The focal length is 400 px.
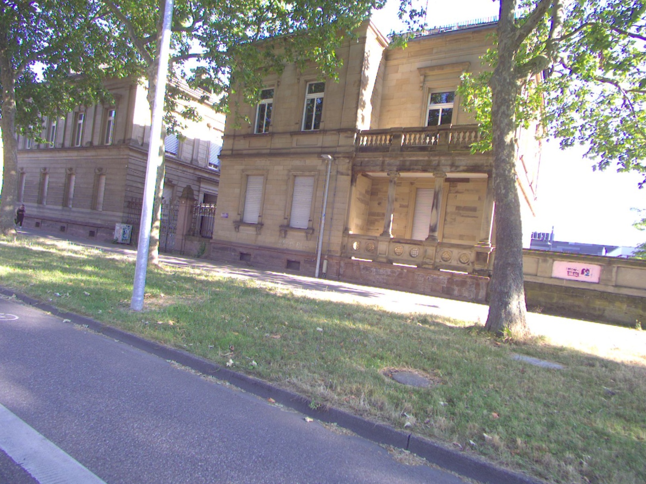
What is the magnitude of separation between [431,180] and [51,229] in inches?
978

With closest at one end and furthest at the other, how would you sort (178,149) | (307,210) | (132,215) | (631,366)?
(631,366) → (307,210) → (132,215) → (178,149)

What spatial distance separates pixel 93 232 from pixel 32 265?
49.7ft

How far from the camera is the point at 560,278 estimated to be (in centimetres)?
1168

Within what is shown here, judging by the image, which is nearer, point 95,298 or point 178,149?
point 95,298

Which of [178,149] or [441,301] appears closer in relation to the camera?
[441,301]

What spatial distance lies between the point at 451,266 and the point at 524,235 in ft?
19.4

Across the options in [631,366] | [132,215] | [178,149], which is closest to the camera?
[631,366]

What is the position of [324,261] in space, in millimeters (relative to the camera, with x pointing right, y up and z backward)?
(72, -742, -15237)

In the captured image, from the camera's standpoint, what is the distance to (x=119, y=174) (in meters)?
22.8

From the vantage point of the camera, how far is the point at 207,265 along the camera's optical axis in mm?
15768

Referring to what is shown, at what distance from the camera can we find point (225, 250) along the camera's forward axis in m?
18.1

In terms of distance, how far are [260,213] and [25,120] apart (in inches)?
512

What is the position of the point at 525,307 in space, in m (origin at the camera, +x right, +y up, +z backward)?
(3.58, -1.11, -7.08)

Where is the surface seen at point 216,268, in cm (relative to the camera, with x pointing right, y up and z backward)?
(-397, -95, -1479)

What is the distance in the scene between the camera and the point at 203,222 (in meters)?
29.3

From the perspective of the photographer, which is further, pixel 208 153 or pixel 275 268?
pixel 208 153

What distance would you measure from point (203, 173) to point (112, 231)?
7.06m

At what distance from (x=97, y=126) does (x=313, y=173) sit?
16.7 meters

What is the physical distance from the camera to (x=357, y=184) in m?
15.6

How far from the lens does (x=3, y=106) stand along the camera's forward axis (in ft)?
57.1

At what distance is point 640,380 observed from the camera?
5.44 metres

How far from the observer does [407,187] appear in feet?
52.4
